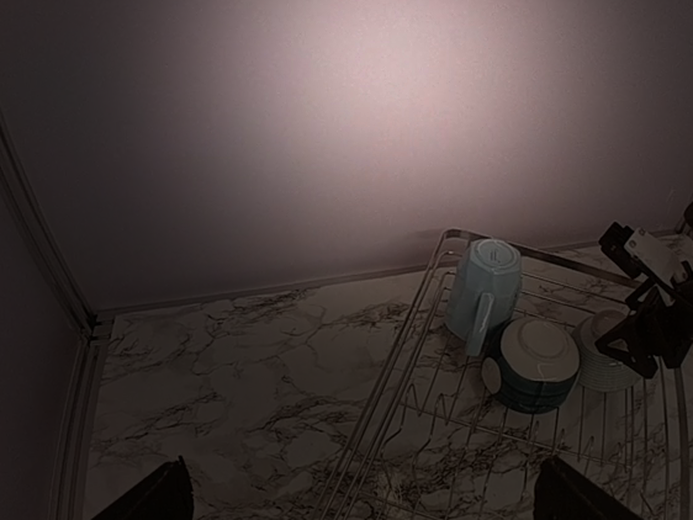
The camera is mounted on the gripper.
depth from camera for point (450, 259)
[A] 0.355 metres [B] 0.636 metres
[B]
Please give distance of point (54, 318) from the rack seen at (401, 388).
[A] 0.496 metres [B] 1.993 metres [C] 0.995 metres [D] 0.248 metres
[A]
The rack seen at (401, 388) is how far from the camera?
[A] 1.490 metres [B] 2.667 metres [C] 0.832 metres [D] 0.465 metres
[D]
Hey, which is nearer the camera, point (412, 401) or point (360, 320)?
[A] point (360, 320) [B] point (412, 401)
[B]
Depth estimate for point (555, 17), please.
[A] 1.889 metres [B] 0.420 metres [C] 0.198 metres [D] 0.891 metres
[B]
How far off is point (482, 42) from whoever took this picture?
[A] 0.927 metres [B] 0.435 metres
[B]
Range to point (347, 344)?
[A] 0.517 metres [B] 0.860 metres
[A]
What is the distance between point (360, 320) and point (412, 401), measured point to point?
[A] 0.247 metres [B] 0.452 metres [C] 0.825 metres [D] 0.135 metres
[D]
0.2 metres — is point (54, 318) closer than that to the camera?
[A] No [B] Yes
[A]
